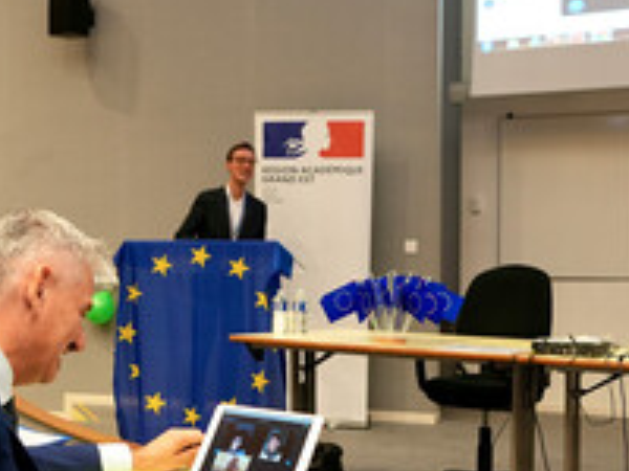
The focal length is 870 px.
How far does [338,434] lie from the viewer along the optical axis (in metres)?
5.02

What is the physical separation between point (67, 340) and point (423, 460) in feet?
10.3

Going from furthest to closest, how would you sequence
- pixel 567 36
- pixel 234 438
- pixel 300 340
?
1. pixel 567 36
2. pixel 300 340
3. pixel 234 438

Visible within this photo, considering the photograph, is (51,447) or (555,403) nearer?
(51,447)

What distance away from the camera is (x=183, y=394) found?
4.03 metres

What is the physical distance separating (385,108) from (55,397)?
317cm

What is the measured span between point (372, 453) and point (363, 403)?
0.80 meters

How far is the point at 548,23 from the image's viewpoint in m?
5.27

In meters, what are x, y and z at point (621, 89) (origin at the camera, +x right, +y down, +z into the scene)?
(1.91, -0.90, 5.44)

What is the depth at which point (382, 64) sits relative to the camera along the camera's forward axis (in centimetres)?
575

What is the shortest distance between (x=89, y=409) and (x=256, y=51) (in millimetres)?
2708

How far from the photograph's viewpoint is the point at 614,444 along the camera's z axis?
4.66 meters

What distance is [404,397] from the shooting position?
551cm

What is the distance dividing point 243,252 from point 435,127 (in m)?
2.04

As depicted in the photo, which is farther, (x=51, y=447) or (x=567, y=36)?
(x=567, y=36)

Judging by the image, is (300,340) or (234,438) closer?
(234,438)

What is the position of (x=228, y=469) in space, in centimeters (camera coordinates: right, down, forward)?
(-16, 43, 158)

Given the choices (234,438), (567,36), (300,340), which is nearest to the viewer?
(234,438)

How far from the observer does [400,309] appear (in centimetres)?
353

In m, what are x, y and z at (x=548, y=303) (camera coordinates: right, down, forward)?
(1.06, 0.31, 3.90)

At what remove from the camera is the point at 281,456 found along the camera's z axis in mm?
1542

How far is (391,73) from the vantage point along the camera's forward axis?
572 cm

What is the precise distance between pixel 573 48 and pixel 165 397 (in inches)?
123
